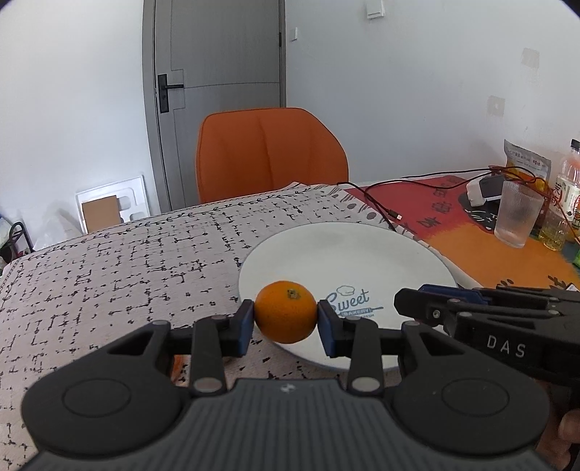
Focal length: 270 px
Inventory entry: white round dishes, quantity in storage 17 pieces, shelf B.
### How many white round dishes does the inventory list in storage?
17 pieces

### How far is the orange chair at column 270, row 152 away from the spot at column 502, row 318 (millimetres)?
764 millimeters.

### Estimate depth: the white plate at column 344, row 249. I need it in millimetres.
311 millimeters.

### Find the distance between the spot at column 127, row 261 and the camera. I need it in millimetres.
314 millimeters.

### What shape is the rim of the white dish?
The rim of the white dish is round.

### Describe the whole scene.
A black gripper reaches over a speckled tabletop, with a round orange object in front of a large white dish. An orange chair back stands behind the table, with a grey door and white walls beyond. Cables and a clear plastic cup are at the right.

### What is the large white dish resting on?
The white dish is resting on the speckled tabletop.

